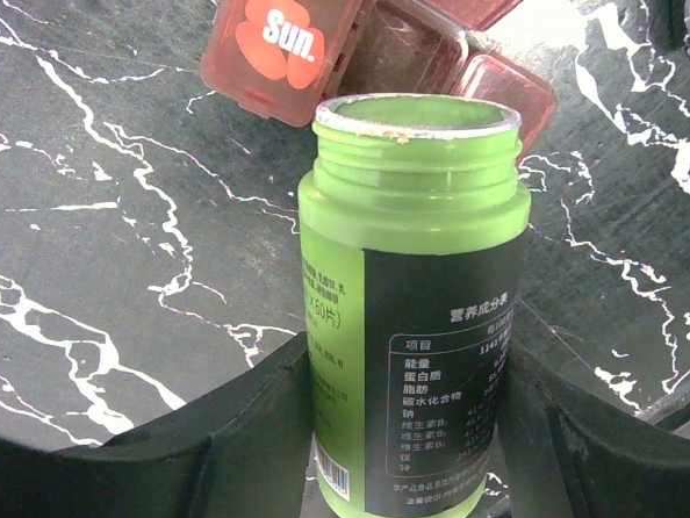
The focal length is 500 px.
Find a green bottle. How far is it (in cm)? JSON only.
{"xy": [412, 194], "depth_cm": 8.8}
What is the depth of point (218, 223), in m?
0.164
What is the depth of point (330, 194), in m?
0.094
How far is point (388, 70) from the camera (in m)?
0.144
